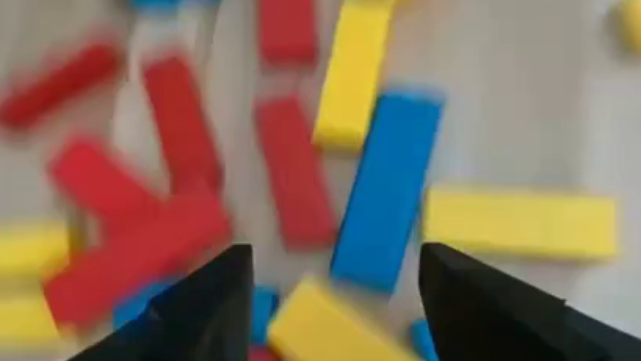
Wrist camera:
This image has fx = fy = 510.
Taking rightward in the camera view as positive, is the sideways position of the yellow bar at x=14, y=251 minus that of the gripper negative or positive?
Negative
Which half of the photo, left or right, would you crop off to get rid of the yellow bar at x=14, y=251?
Left
